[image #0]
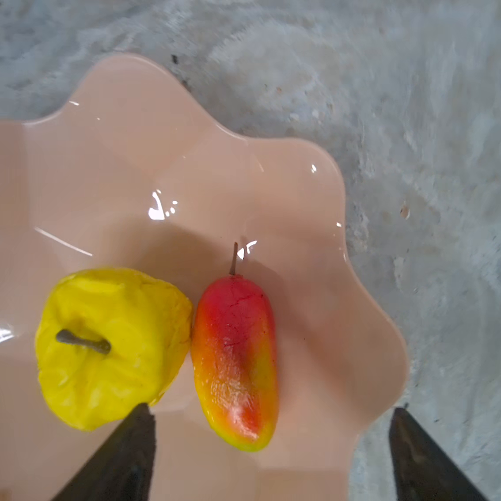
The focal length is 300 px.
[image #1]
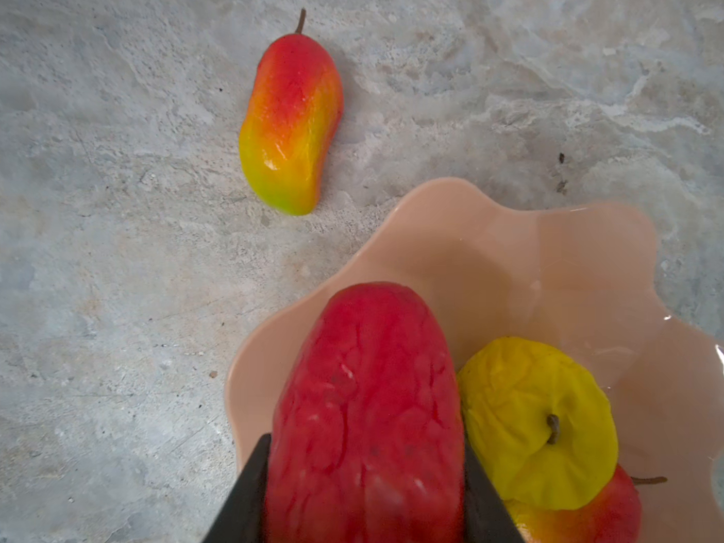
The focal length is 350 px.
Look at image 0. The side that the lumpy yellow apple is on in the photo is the left.
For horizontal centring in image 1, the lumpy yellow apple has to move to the left.
